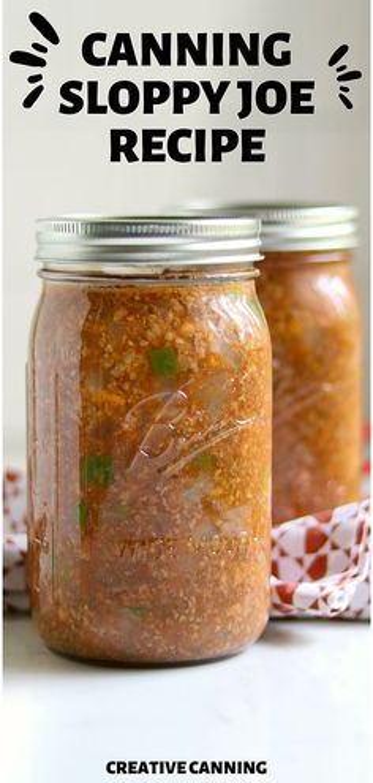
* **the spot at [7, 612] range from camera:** 896 mm
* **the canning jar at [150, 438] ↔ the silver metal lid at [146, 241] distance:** 78 mm
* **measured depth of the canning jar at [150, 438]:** 791 mm
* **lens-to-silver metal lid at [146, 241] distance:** 796 mm
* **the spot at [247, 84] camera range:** 853 mm
